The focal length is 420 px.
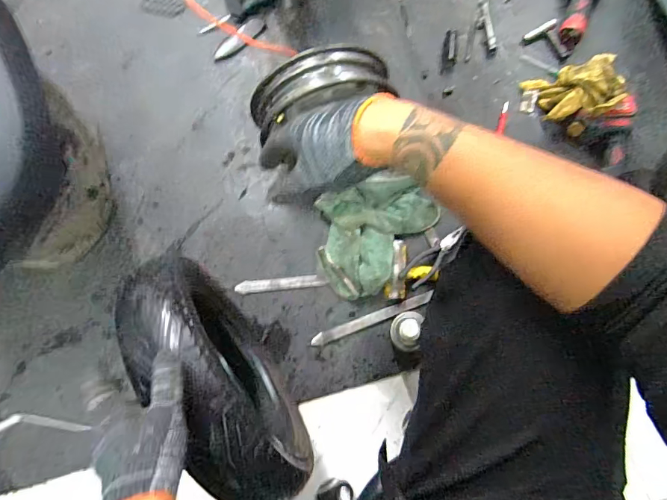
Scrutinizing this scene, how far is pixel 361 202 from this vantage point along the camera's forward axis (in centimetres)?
80.5

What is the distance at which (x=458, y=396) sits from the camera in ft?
1.277

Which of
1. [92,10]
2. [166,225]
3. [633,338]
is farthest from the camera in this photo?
[92,10]

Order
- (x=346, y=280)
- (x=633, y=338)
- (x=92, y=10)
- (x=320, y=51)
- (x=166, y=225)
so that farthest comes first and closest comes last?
(x=92, y=10), (x=166, y=225), (x=346, y=280), (x=320, y=51), (x=633, y=338)

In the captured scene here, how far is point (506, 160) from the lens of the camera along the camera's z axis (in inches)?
11.10

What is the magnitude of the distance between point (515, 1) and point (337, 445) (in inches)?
39.58

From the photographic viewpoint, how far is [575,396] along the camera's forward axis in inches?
11.59

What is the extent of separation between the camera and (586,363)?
0.935 ft

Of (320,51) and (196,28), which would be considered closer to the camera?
(320,51)

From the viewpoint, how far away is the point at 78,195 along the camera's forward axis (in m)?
0.793

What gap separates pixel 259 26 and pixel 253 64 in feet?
0.353

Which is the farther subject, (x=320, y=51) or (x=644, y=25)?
(x=644, y=25)

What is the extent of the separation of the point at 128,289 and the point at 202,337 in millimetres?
124

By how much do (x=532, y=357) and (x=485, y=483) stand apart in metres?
0.108

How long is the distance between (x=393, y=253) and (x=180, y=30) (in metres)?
0.722

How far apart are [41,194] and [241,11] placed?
23.26 inches

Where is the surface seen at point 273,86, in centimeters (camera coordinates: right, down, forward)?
(-9.5, -26.7, 67.6)

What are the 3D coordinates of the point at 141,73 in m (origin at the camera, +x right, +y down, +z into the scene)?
(-0.435, -0.404, 0.967)

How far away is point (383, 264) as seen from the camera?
2.533ft

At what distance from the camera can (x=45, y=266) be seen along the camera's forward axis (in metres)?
0.870

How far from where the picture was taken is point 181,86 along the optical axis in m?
0.952

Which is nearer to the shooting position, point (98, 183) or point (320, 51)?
point (320, 51)

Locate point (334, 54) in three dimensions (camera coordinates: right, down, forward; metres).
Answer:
(0.002, -0.314, 0.661)
